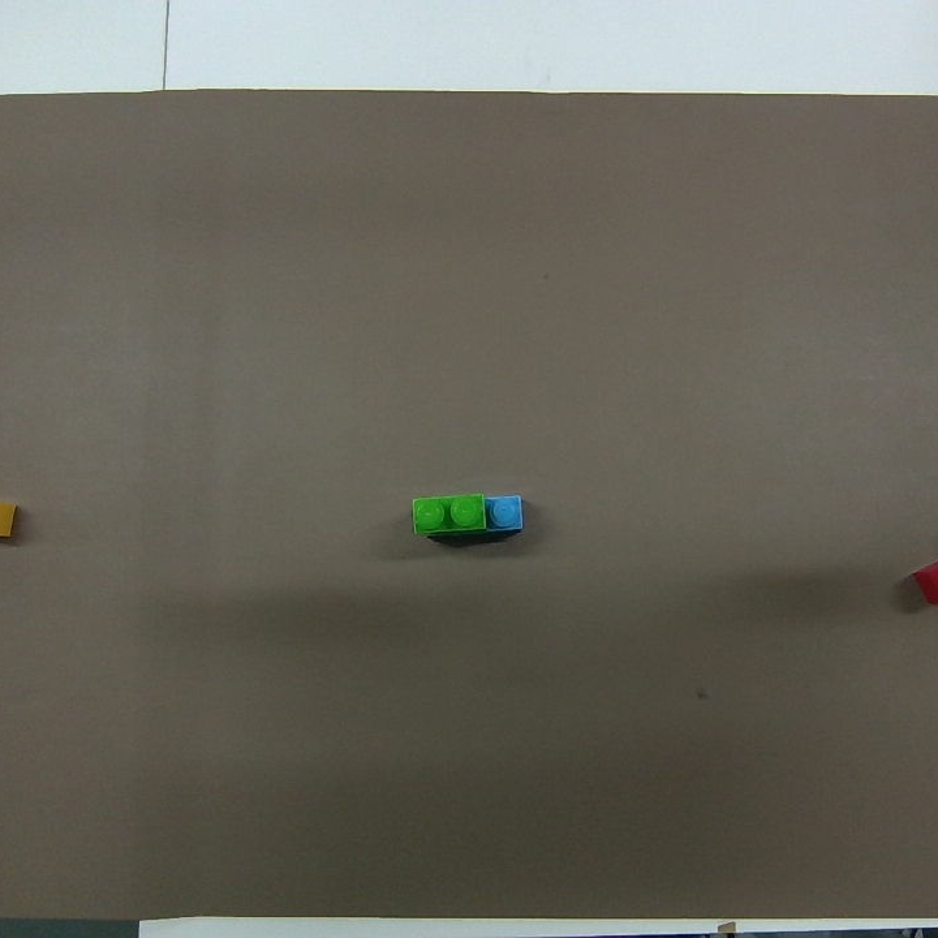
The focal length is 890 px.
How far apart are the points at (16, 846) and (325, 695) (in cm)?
30.6
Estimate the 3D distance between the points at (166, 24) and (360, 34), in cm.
19.9
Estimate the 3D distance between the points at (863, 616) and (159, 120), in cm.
84.4
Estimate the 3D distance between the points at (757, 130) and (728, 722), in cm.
58.0
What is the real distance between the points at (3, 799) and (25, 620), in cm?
16.1
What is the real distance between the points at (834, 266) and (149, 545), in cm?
71.5
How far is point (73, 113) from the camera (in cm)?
89.8
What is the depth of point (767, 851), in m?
0.817
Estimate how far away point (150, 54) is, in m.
0.909
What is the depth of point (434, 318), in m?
0.875
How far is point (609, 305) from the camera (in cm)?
87.9
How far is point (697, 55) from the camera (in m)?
0.908
